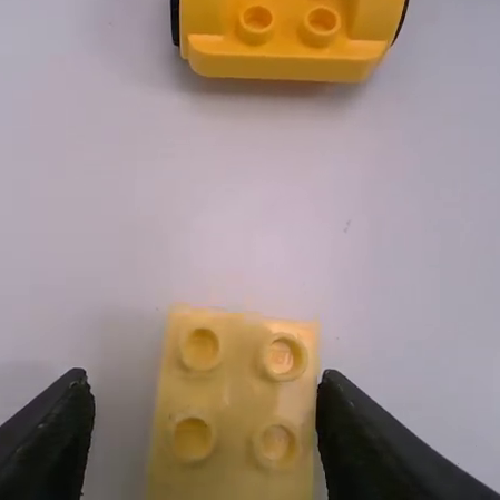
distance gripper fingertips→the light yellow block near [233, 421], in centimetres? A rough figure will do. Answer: approximately 1 centimetre
